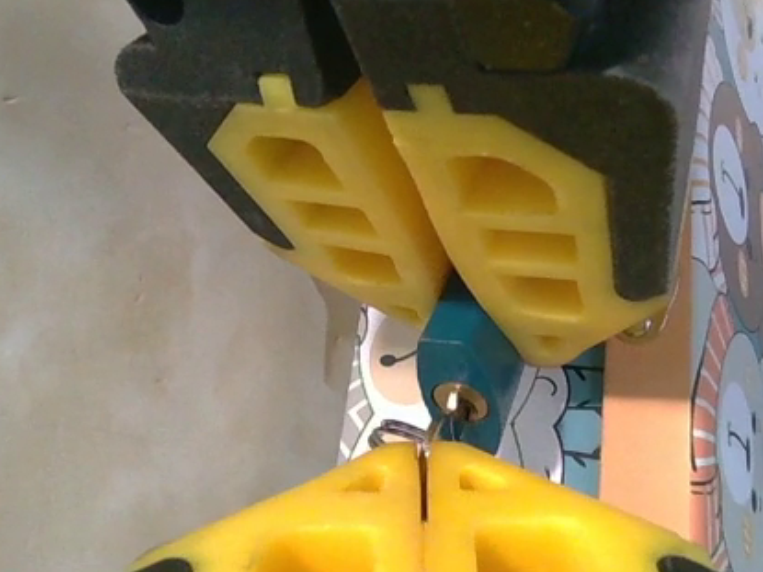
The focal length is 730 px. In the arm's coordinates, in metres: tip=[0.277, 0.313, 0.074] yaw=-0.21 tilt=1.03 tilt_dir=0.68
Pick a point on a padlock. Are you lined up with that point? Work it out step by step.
Padlock: pixel (467, 357)
Spot straight below the gripper: (171, 462)
Offset right in the picture: about 0.003 m
Offset up in the picture: about 0.015 m
Picture right, in the arm's axes = (cos(yaw), sin(yaw)) = (cos(-0.21), sin(-0.21)) = (0.978, -0.208)
Picture up, in the arm's axes = (-sin(yaw), cos(yaw)) = (0.208, 0.978)
Move = offset right * picture right + offset up * picture up = 0.003 * (0.978, -0.208) + 0.015 * (0.208, 0.978) = (0.006, 0.014) m
Target = tip + move = (0.277, 0.313) + (0.006, 0.014) = (0.283, 0.327) m
Distance to move = sqrt(0.006^2 + 0.014^2) = 0.015 m
Lined up (within 0.02 m)? 0.015 < 0.02, so yes
